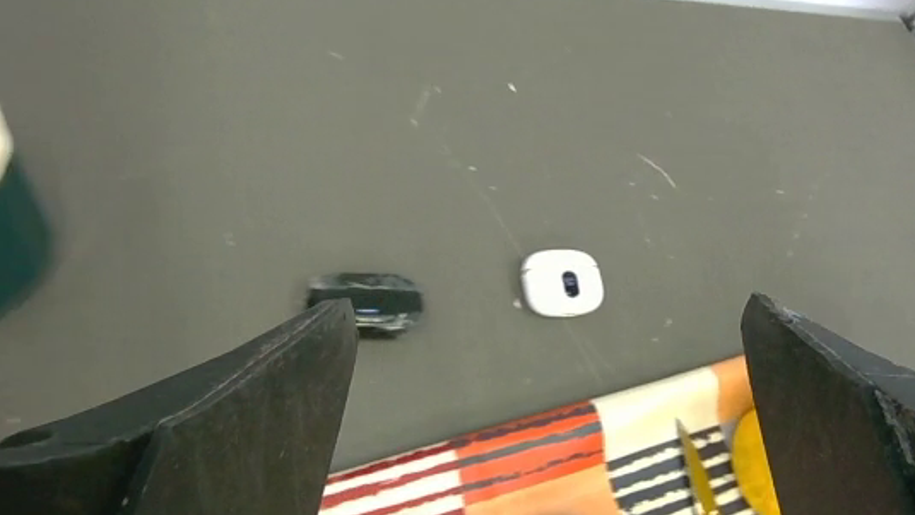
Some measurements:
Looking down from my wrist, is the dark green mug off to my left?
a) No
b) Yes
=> b
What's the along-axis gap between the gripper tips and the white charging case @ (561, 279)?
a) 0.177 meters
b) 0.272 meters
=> a
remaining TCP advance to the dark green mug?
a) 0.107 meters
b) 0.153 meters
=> a
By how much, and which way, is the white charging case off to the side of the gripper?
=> right by 0.010 meters
